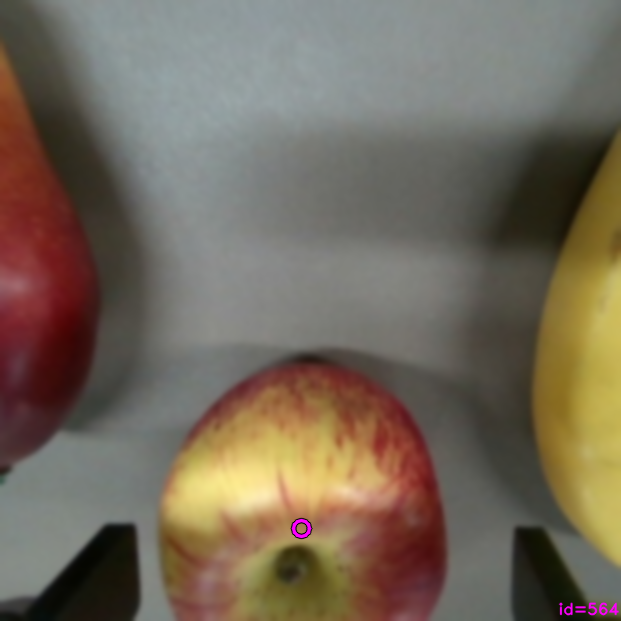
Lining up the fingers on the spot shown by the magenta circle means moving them 3 millimetres to the left and 21 millimetres up.
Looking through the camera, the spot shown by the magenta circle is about 135 millimetres away.
